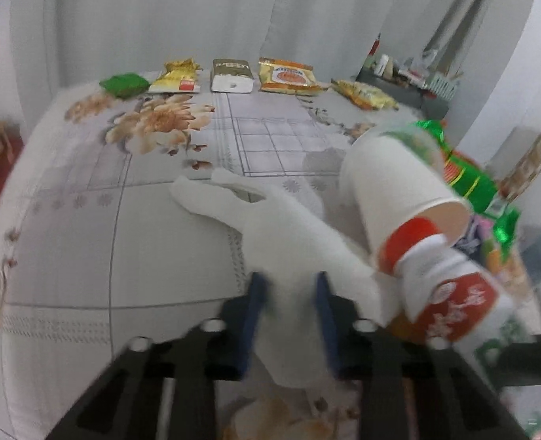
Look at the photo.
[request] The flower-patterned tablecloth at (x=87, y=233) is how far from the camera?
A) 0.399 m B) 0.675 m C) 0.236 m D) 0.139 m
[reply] D) 0.139 m
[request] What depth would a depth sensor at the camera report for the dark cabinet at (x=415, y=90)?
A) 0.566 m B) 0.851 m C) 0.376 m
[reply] B) 0.851 m
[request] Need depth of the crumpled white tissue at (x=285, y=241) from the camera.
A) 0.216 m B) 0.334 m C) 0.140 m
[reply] C) 0.140 m
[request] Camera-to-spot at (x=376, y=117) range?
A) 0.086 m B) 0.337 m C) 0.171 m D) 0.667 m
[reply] B) 0.337 m
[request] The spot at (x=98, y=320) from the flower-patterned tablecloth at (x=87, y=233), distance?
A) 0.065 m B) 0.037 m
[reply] A) 0.065 m
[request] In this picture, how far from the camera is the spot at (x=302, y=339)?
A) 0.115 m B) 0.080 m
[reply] A) 0.115 m
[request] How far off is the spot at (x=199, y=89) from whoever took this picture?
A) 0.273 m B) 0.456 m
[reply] A) 0.273 m
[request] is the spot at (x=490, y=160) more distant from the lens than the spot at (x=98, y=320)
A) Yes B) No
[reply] A) Yes
